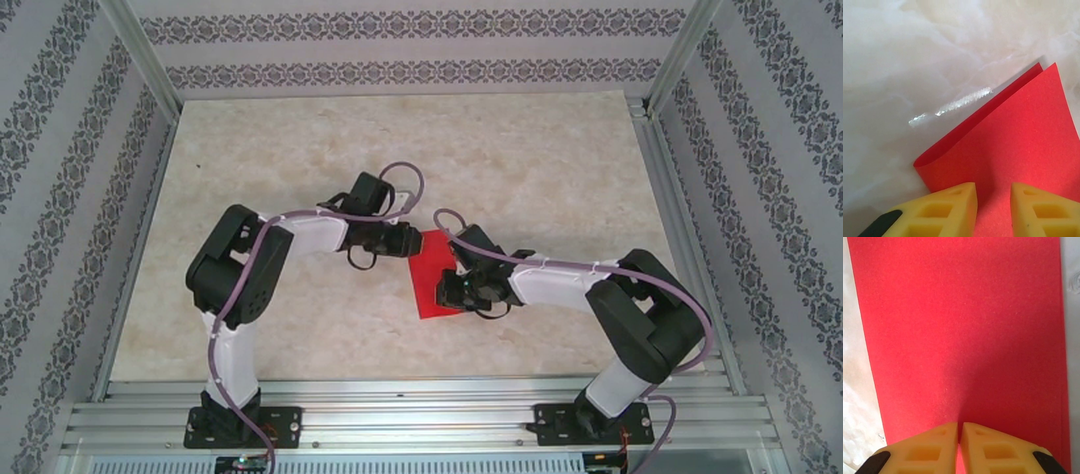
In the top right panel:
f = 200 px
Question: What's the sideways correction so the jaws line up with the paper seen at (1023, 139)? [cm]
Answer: 1.8 centimeters right

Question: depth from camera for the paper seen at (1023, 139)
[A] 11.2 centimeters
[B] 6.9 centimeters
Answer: [A] 11.2 centimeters

